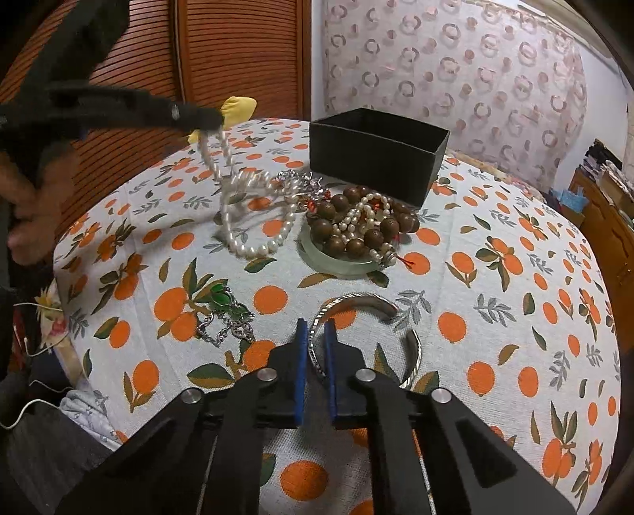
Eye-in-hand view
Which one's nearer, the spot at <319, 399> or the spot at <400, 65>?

The closer one is the spot at <319, 399>.

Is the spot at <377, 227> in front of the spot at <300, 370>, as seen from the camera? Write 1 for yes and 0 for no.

0

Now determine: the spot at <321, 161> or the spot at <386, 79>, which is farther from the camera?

The spot at <386, 79> is deeper.

